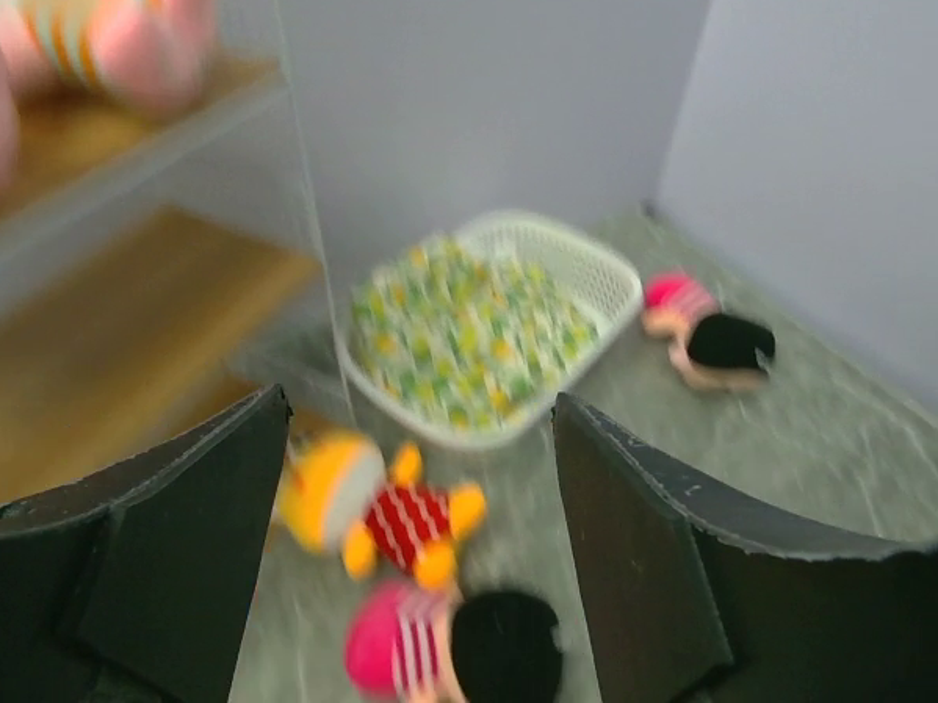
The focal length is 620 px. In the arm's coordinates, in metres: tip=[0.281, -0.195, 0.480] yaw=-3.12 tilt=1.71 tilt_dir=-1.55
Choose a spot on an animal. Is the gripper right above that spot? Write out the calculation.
Animal: pixel (386, 517)
Spot straight below the gripper: (436, 688)
Error right in the picture ~ -0.053 m
Error up in the picture ~ 0.194 m
Picture right, in the arm's axes = (cos(yaw), sin(yaw)) = (cos(-3.12), sin(-3.12)) = (-1.000, -0.022)
Picture up, in the arm's axes = (-sin(yaw), cos(yaw)) = (0.022, -1.000)
Move = error right * picture right + error up * picture up = -0.053 * (-1.000, -0.022) + 0.194 * (0.022, -1.000) = (0.057, -0.193) m
Goal = tip + move = (0.281, -0.195) + (0.057, -0.193) = (0.338, -0.388) m
Distance to move = sqrt(0.057**2 + (-0.193)**2) = 0.201 m
Lined up (within 0.02 m)? 0.201 >= 0.02, so no
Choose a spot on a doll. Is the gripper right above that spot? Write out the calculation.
Doll: pixel (462, 647)
Spot straight below the gripper: (436, 688)
Error right in the picture ~ 0.016 m
Error up in the picture ~ 0.079 m
Picture right, in the arm's axes = (cos(yaw), sin(yaw)) = (cos(-3.12), sin(-3.12)) = (-1.000, -0.022)
Picture up, in the arm's axes = (-sin(yaw), cos(yaw)) = (0.022, -1.000)
Move = error right * picture right + error up * picture up = 0.016 * (-1.000, -0.022) + 0.079 * (0.022, -1.000) = (-0.014, -0.079) m
Goal = tip + move = (0.281, -0.195) + (-0.014, -0.079) = (0.267, -0.274) m
Distance to move = sqrt((-0.014)**2 + (-0.079)**2) = 0.080 m
Lined up (within 0.02 m)? 0.080 >= 0.02, so no
